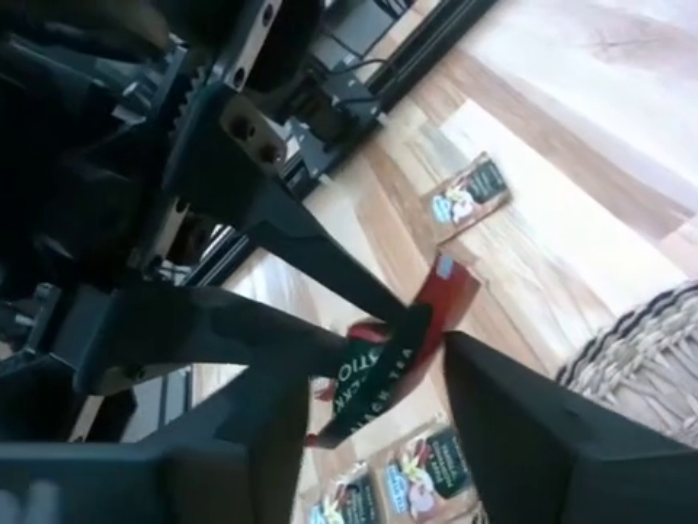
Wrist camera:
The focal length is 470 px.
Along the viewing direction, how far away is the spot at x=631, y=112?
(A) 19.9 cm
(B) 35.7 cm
(B) 35.7 cm
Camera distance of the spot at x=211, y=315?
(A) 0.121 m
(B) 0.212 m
(A) 0.121 m
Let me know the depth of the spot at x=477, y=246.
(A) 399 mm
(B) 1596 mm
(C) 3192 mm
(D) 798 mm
(A) 399 mm
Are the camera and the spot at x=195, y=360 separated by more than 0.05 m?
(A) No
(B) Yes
(B) Yes
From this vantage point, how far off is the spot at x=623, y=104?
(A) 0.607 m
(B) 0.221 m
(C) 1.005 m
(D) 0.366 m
(D) 0.366 m
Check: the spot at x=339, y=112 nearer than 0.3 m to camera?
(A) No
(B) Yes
(A) No
